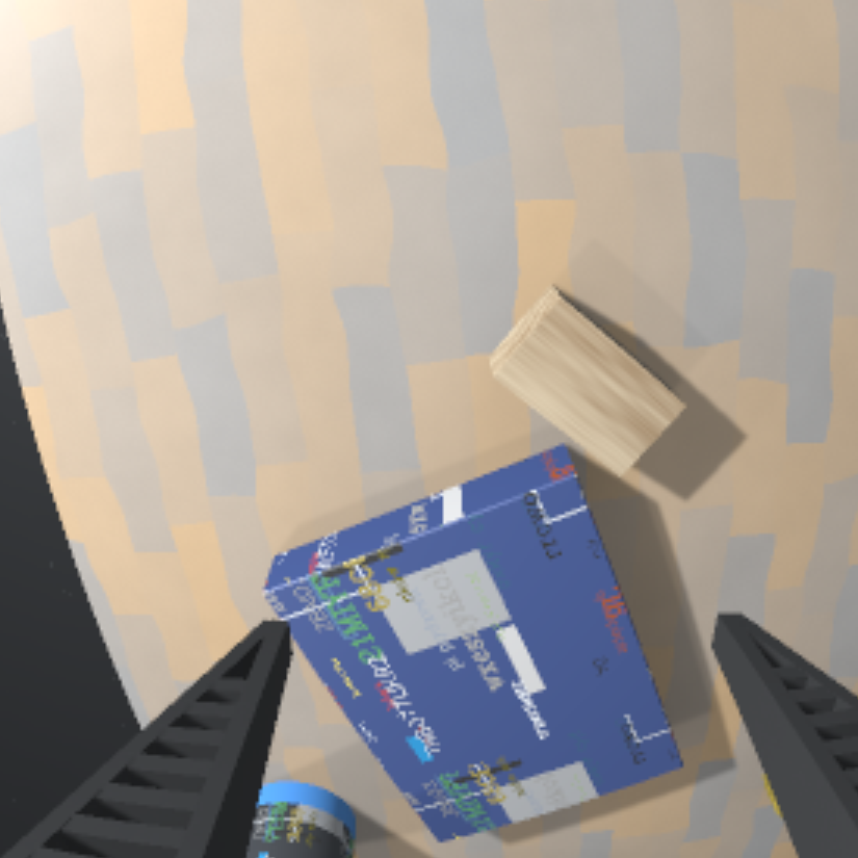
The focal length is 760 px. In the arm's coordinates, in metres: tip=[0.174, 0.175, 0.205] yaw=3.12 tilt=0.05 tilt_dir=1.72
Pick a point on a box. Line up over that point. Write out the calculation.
Box: pixel (482, 647)
Going straight down, the gripper lands at: (466, 341)
Offset right in the picture ≈ 0.007 m
Offset up in the picture ≈ -0.117 m
Picture right, in the arm's axes = (cos(yaw), sin(yaw)) = (cos(3.12), sin(3.12)) = (-1.000, 0.022)
Picture up, in the arm's axes = (-sin(yaw), cos(yaw)) = (-0.022, -1.000)
Move = offset right × picture right + offset up × picture up = 0.007 × (-1.000, 0.022) + (-0.117) × (-0.022, -1.000) = (-0.004, 0.117) m
Target = tip + move = (0.174, 0.175) + (-0.004, 0.117) = (0.170, 0.292) m
Length of the move = √((-0.004)² + 0.117²) = 0.117 m
Already lined up (within 0.02 m)? 0.117 ≥ 0.02, so no
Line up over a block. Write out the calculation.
Block: pixel (585, 382)
Going straight down, the gripper lands at: (466, 341)
Offset right in the picture ≈ 0.040 m
Offset up in the picture ≈ -0.008 m
Picture right, in the arm's axes = (cos(yaw), sin(yaw)) = (cos(3.12), sin(3.12)) = (-1.000, 0.022)
Picture up, in the arm's axes = (-sin(yaw), cos(yaw)) = (-0.022, -1.000)
Move = offset right × picture right + offset up × picture up = 0.040 × (-1.000, 0.022) + (-0.008) × (-0.022, -1.000) = (-0.040, 0.009) m
Target = tip + move = (0.174, 0.175) + (-0.040, 0.009) = (0.134, 0.184) m
Length of the move = √((-0.040)² + 0.009²) = 0.041 m
Already lined up (within 0.02 m)? 0.041 ≥ 0.02, so no
